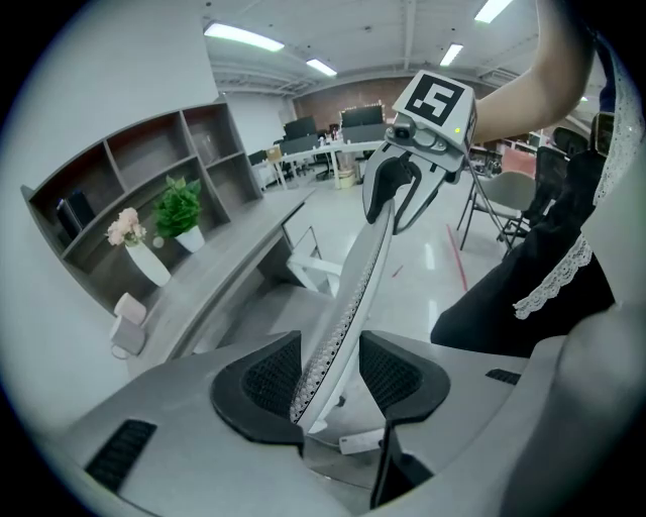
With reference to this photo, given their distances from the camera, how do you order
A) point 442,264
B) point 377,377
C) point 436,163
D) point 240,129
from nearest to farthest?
point 377,377
point 436,163
point 442,264
point 240,129

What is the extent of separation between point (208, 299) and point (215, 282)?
57 mm

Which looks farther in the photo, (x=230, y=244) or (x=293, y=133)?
(x=293, y=133)

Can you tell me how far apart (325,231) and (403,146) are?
1.605m

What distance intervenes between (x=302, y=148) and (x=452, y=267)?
2803 millimetres

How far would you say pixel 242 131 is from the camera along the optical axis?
283.6 centimetres

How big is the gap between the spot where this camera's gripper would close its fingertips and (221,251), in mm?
521

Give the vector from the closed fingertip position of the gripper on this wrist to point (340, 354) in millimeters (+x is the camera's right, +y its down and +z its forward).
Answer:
(0, 3, -31)

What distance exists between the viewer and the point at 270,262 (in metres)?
0.813

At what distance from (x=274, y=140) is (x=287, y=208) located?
4.608 m

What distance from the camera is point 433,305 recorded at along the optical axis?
0.855 meters

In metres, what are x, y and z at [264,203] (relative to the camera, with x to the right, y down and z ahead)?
(-0.316, -0.281, 0.729)

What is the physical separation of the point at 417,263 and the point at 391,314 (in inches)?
20.11

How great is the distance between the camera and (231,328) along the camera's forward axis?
2.274 ft

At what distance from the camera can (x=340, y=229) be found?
172.9cm

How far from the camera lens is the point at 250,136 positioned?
3.056 m

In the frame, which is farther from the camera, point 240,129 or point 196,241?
point 240,129

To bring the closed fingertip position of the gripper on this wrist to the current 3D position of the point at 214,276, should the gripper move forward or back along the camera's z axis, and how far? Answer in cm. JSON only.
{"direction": "forward", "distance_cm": 26.8}

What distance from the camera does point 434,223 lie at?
1.430m

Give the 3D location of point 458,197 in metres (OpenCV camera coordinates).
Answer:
(1.925, -0.886, 1.728)

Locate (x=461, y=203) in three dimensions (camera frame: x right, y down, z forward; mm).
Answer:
(1830, -741, 1604)

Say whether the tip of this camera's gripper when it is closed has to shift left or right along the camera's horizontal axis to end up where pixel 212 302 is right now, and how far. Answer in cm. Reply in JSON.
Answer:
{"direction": "left", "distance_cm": 31.9}

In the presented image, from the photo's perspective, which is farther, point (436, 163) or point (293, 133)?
point (293, 133)

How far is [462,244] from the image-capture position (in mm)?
1081

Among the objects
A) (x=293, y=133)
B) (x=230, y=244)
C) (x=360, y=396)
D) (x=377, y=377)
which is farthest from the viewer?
(x=293, y=133)

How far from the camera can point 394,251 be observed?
1.271m

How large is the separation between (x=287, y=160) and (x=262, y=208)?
2.585 m
